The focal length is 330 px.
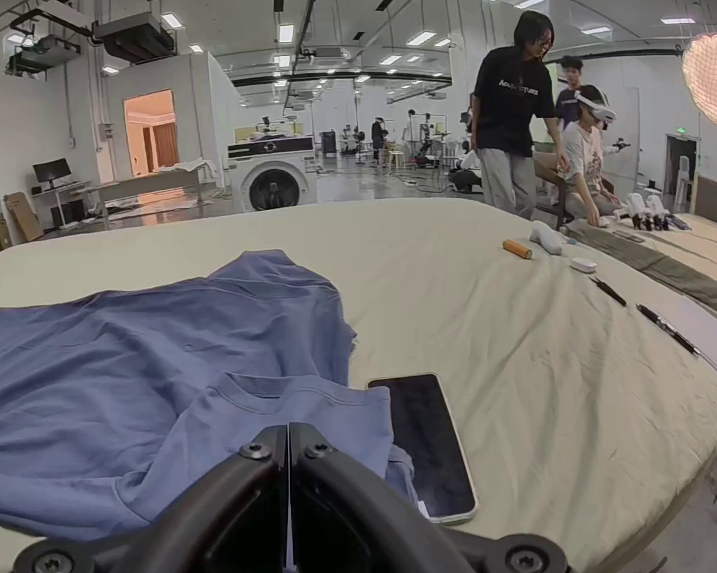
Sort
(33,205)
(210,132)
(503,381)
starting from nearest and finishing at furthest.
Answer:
1. (503,381)
2. (33,205)
3. (210,132)

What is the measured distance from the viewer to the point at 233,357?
0.340m

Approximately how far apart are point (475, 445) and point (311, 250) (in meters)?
0.521

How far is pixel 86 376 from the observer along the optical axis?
0.943 ft

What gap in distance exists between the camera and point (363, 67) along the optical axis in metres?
7.866

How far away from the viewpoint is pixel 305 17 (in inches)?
218.31

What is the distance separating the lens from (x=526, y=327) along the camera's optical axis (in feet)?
1.308

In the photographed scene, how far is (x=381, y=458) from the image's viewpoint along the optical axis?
0.692 ft

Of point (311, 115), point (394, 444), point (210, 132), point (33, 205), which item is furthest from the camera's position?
point (311, 115)

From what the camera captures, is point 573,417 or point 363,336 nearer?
point 573,417

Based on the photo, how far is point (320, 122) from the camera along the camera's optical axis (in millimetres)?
7855

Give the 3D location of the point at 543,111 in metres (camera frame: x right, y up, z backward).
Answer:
(1.134, 0.998, -1.630)

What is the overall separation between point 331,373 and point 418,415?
0.095m

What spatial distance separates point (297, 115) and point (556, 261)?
8.430 m

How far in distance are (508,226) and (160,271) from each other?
0.861 metres

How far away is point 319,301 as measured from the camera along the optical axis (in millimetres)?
433

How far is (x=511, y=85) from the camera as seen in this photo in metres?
1.538

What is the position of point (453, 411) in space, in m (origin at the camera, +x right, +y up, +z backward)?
(0.088, -0.110, -0.281)

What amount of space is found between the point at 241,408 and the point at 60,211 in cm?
652.3

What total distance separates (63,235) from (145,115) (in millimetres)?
3301

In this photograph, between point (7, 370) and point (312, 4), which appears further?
point (312, 4)

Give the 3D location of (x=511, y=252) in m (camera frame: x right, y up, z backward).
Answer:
(0.325, 0.069, -0.666)

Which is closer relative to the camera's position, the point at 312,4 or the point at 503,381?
the point at 503,381
